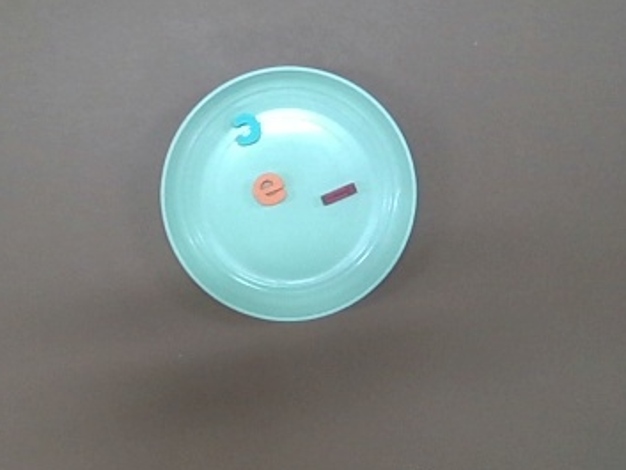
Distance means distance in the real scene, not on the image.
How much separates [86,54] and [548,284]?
16.49 inches

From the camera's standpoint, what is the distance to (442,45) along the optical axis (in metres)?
0.552

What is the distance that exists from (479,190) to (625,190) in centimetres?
11.8

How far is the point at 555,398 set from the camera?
600mm

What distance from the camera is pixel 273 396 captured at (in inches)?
22.74

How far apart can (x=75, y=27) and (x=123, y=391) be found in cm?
29.9

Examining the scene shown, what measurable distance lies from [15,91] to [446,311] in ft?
1.289

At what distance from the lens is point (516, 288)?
0.584 m

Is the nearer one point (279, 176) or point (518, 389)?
point (279, 176)

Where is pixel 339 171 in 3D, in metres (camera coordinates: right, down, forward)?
(0.020, -0.051, 0.551)

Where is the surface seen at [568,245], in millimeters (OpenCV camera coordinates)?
(206, 8, 583)

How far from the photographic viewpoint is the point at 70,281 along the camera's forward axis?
1.804ft

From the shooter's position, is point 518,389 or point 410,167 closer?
point 410,167

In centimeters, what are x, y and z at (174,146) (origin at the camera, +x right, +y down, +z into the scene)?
(-10.7, -6.8, 52.0)

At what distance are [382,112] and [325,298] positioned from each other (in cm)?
15.1

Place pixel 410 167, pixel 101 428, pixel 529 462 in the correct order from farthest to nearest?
pixel 529 462 > pixel 101 428 > pixel 410 167

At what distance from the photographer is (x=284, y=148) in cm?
54.5

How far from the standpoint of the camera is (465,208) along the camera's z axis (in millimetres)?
571

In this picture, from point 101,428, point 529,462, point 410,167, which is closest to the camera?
point 410,167

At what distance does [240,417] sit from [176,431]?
0.183ft

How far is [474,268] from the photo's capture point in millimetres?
579

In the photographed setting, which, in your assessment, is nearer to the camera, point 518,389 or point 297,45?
point 297,45

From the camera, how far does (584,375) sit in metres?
0.600
